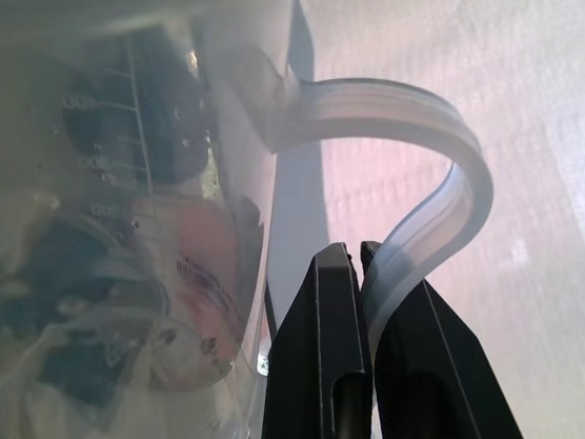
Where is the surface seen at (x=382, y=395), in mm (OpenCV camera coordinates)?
(16, 31, 71)

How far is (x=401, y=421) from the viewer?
0.217 ft

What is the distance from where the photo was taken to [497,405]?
0.057 meters

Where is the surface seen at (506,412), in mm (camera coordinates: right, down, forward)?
(30, 27, 56)

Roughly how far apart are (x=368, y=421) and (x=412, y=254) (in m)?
0.029

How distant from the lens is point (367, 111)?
0.217 ft

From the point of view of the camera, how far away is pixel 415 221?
0.076 m

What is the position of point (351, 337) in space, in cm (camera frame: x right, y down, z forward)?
(0.9, 1.8, 6.5)

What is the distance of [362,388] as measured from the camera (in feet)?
0.209

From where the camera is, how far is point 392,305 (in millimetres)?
70

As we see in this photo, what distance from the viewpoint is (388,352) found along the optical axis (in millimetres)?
68

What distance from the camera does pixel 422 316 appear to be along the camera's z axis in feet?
0.224

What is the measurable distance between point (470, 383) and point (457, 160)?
34 millimetres

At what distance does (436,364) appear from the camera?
63 millimetres
